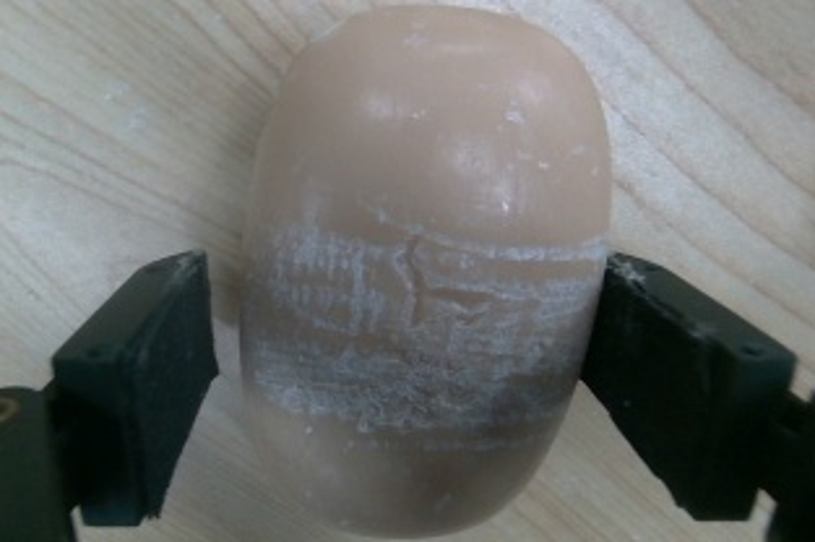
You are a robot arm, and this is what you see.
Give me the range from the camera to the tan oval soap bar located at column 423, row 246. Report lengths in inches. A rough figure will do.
That's 3 inches.

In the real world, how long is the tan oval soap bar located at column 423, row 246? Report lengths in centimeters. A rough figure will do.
It's about 7 centimeters long.

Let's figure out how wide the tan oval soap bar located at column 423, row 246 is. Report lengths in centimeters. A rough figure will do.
Approximately 5 centimeters.

